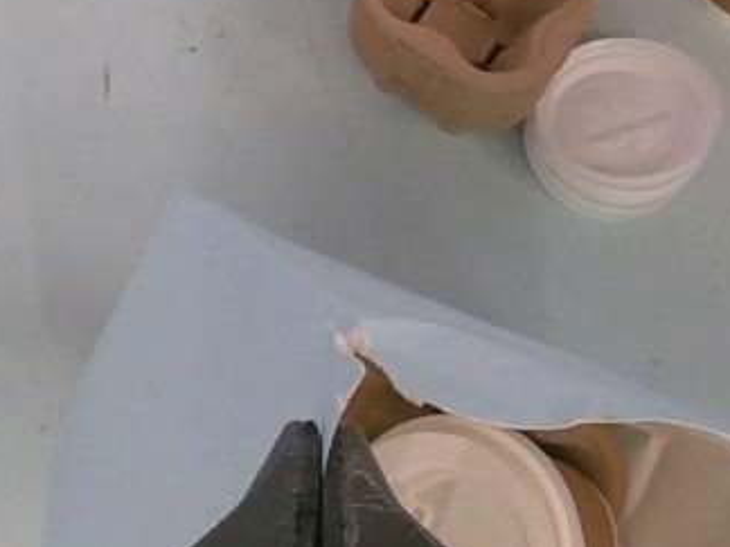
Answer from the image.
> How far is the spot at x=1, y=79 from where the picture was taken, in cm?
50.0 cm.
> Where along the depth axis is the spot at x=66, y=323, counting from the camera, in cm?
45.3 cm.
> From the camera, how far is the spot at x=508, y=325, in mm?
492 mm.
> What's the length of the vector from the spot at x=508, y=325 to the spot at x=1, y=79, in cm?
29.0 cm.
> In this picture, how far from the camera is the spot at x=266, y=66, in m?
0.531 m.
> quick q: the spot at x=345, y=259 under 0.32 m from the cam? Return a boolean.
False
